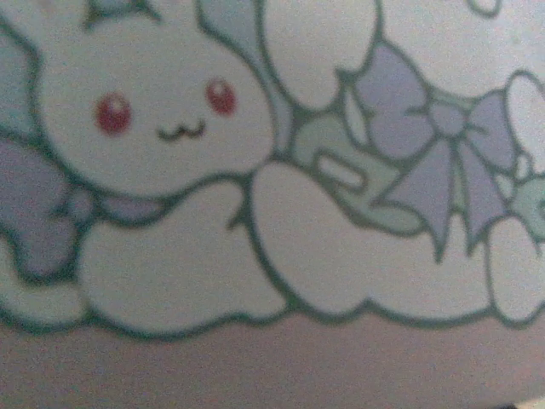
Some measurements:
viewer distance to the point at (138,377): 3 cm.
